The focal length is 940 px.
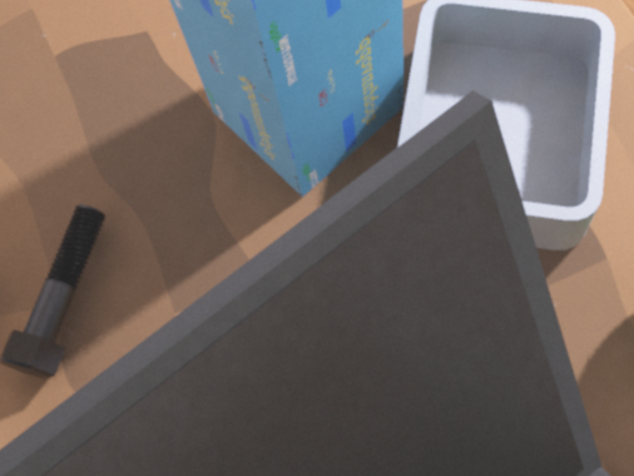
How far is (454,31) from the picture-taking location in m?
0.488

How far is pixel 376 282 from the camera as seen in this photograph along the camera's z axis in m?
0.267

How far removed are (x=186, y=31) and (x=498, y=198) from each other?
199mm

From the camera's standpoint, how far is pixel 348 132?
0.459m

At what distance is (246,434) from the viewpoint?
27.0cm

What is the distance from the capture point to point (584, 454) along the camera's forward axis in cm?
39.1

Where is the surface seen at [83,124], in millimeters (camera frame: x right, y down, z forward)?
(-124, -60, 502)

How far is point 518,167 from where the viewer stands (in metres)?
0.468

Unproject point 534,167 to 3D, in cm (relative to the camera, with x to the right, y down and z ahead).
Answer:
(11.0, -3.6, 46.7)

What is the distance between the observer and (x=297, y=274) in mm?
250

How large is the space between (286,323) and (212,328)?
0.074 feet

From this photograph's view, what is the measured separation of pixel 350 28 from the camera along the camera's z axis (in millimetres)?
384

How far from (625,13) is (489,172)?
27.6cm

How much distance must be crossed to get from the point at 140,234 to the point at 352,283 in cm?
23.6
